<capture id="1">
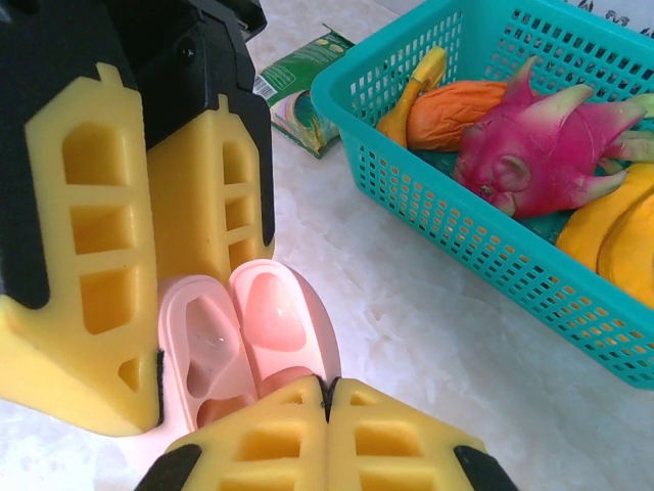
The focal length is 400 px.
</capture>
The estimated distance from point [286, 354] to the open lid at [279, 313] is 0.01 meters.
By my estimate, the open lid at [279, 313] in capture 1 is 0.09 meters from the camera.
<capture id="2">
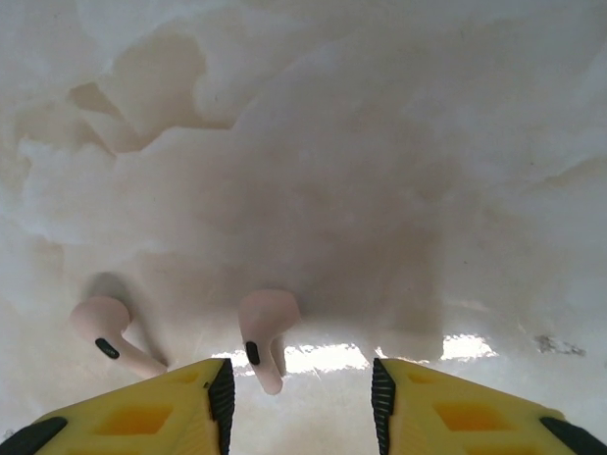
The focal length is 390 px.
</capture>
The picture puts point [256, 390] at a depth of 0.12 meters.
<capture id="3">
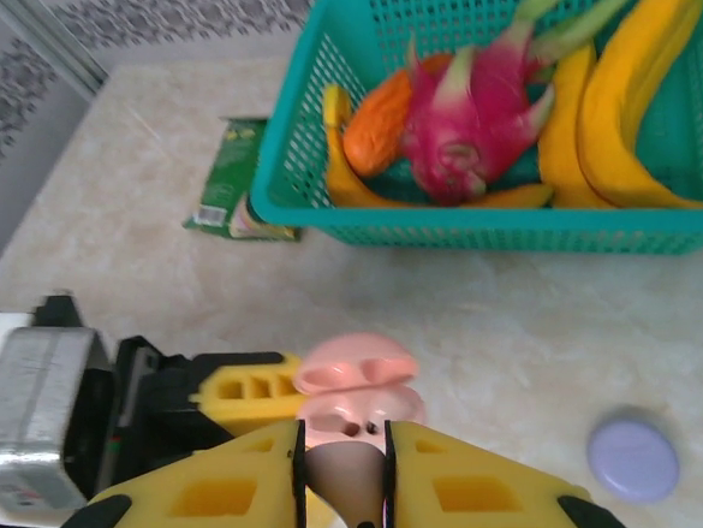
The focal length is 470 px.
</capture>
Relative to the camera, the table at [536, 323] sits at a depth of 0.36 meters.
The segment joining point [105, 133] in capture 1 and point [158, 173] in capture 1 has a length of 0.03 meters.
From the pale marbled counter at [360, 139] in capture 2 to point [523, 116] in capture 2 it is 0.04 meters.
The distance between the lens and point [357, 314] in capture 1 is 0.31 meters.
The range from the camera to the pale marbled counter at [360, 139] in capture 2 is 0.10 meters.
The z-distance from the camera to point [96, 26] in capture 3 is 0.64 meters.
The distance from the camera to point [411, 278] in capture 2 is 0.10 meters.
